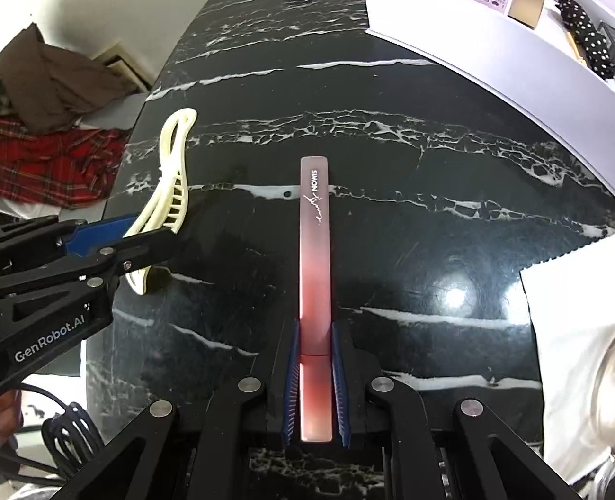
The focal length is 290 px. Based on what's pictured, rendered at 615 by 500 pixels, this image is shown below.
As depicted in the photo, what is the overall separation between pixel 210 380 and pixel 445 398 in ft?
0.386

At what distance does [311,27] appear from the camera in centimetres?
18.0

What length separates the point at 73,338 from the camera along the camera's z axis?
0.243 feet

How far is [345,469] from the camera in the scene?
4.37 inches

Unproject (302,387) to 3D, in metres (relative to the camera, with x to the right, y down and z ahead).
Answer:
(-0.002, 0.058, 0.114)

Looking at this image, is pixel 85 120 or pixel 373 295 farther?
pixel 85 120

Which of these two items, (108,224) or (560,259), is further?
(108,224)

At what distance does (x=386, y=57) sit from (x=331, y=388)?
0.636 ft

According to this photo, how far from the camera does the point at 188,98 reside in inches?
7.62

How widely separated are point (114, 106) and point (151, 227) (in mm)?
734

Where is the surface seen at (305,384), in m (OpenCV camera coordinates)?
(-0.001, 0.057, 0.114)

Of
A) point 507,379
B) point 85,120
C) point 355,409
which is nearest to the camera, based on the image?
point 355,409

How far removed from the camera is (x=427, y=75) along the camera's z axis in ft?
0.477

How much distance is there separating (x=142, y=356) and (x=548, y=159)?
26.8 centimetres

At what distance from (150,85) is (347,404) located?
952 mm

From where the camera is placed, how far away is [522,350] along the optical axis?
102 mm

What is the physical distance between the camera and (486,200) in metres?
0.122

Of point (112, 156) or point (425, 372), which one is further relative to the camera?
point (112, 156)

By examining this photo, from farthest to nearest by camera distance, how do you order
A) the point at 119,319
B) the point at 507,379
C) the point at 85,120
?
the point at 85,120 > the point at 119,319 > the point at 507,379

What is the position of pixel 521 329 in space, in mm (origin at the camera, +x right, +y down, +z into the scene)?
(98, 37, 105)

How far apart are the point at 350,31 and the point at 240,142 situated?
0.390 feet

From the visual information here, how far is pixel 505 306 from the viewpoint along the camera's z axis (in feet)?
0.359

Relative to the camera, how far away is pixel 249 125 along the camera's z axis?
16.8 cm
